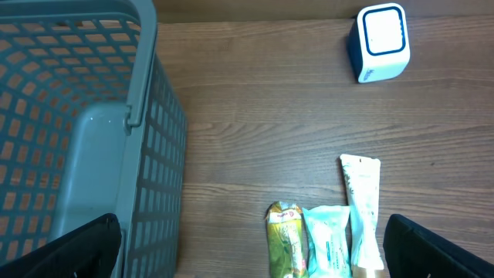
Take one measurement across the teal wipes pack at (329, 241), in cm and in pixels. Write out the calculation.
True size ≈ 6.1 cm
Opposite edges: (309, 242), (346, 241)
Size in the image = √((346 - 309)² + (242 - 241)²) = 37 px
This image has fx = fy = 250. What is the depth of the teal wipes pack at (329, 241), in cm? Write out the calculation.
Distance from the camera = focal length × true size / size in the image = 250 × 6.1 / 37 = 41.2 cm
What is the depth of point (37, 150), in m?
0.413
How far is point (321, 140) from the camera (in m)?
0.494
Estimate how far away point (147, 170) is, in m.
0.282
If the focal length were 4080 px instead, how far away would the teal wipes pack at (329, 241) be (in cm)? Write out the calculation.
Distance from the camera = focal length × true size / size in the image = 4080 × 6.1 / 37 = 672.6 cm
